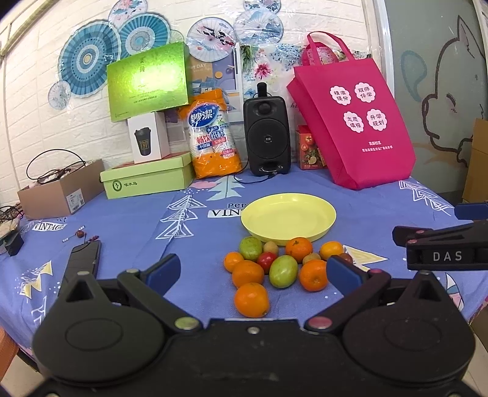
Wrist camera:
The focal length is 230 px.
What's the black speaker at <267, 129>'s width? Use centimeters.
12.8 centimeters
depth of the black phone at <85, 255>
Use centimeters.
35.7 centimeters
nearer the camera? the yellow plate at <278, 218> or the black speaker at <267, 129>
The yellow plate
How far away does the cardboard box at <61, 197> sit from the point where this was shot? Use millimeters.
518 millimeters
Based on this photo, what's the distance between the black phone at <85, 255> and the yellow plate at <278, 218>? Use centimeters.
40.8 centimeters
